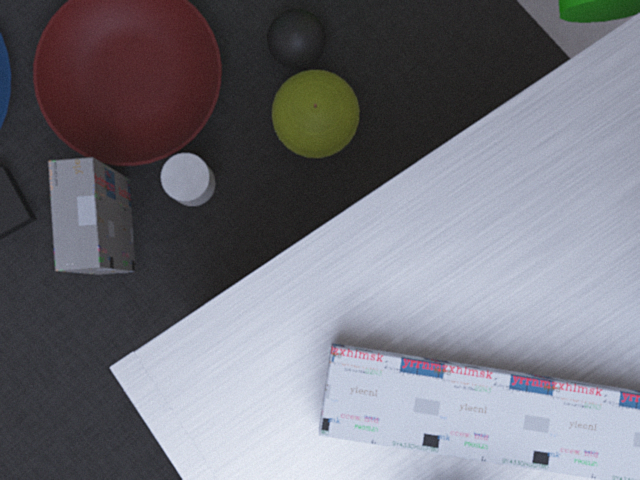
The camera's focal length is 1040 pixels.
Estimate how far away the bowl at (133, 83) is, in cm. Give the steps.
Real size ~ 17.7 cm
Endpoints: (34, 83), (220, 83)
Apparent size = 220 - 34 = 186 px
Depth = focal length * real size / apparent size = 1040 * 17.7 / 186 = 99.0 cm
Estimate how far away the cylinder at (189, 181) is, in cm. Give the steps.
Real size ~ 5.3 cm
Endpoints: (168, 160), (207, 199)
Apparent size = sqrt((207 - 168)**2 + (199 - 160)**2) = 55 px
Depth = focal length * real size / apparent size = 1040 * 5.3 / 55 = 100.2 cm
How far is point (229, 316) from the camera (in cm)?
58.5
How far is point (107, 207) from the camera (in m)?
0.895
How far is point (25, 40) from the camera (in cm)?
102.0
